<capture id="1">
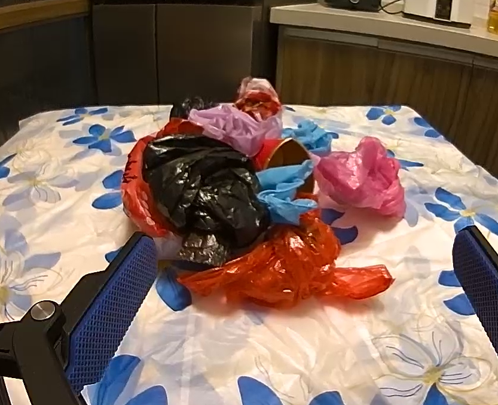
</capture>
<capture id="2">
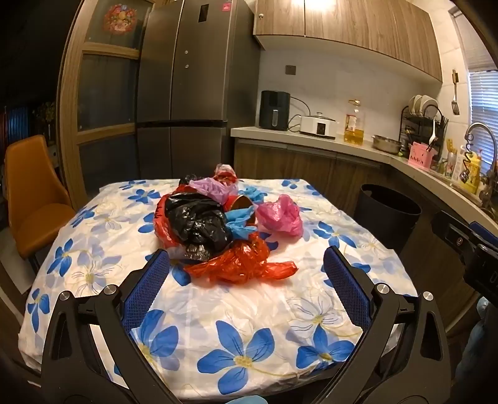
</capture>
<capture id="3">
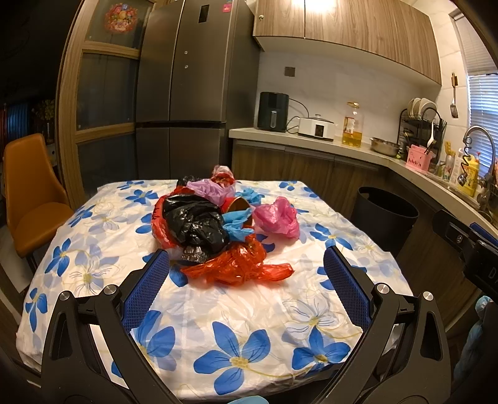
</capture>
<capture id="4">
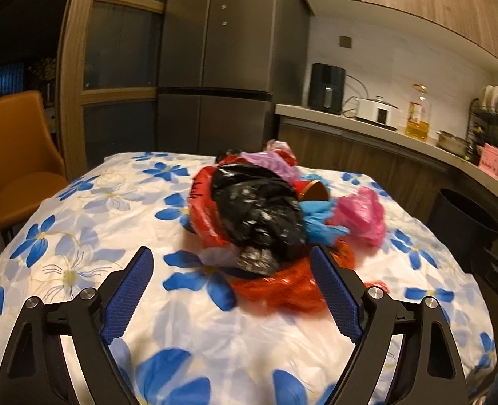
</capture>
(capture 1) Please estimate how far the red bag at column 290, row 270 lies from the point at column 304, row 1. roughly 130.3 cm
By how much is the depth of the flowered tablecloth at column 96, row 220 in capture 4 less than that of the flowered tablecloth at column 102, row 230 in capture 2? 6.3 cm
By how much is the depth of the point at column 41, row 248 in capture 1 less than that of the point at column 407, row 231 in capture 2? 7.0 cm
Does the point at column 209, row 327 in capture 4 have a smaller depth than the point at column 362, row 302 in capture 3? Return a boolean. false
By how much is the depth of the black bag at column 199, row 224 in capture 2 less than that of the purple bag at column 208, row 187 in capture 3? 9.9 cm
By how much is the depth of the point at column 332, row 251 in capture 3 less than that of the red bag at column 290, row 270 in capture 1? 16.9 cm
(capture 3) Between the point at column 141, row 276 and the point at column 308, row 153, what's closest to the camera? the point at column 141, row 276
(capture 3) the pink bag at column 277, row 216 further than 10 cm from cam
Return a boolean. true
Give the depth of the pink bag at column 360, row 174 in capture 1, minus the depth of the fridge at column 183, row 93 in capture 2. -64.1 cm
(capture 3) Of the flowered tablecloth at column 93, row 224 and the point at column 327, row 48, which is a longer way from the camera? the point at column 327, row 48
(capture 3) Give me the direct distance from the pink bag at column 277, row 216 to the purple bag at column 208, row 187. roughly 13.7 cm
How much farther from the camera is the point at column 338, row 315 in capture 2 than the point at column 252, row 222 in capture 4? 4.5 cm
